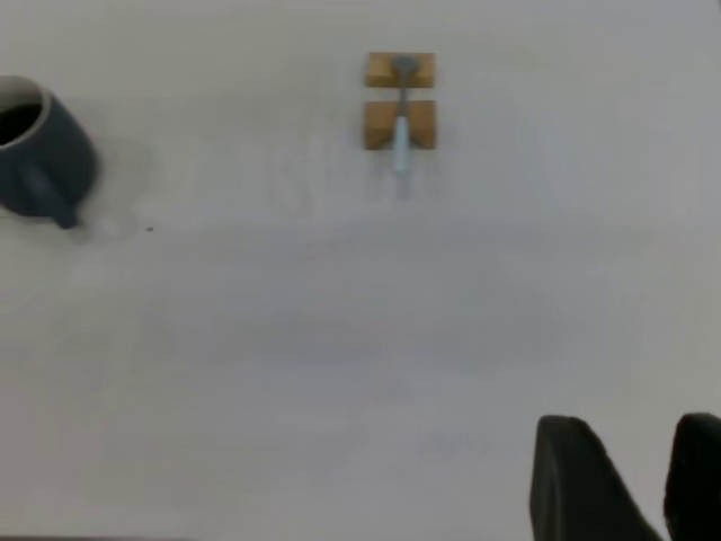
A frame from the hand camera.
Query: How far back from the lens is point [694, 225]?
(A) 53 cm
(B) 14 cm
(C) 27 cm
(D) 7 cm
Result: (A)
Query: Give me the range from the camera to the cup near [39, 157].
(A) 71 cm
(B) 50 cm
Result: (B)
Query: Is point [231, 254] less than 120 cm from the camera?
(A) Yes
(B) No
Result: (A)
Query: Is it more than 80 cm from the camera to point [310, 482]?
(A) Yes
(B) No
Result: (B)
